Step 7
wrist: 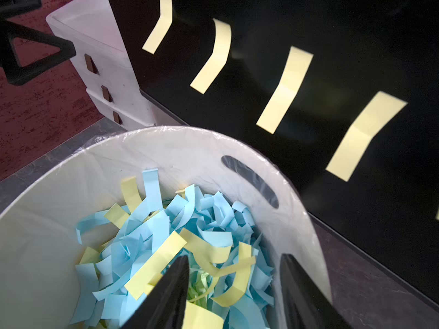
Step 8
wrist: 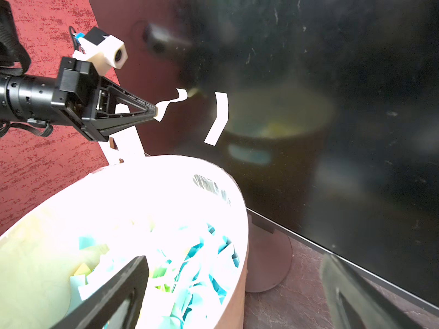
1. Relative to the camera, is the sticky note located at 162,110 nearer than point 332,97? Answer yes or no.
No
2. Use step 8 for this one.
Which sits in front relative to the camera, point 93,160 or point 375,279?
Point 375,279
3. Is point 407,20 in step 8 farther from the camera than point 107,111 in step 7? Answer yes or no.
No
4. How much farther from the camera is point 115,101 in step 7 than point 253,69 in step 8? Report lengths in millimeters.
324 mm
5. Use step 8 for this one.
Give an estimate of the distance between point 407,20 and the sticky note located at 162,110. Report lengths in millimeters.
287 mm
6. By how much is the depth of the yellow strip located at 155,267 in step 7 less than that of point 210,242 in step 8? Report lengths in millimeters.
55 mm
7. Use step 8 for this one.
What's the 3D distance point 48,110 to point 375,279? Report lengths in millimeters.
479 mm
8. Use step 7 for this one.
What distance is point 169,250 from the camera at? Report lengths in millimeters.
216 mm
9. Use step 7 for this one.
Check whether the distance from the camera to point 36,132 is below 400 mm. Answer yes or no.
No
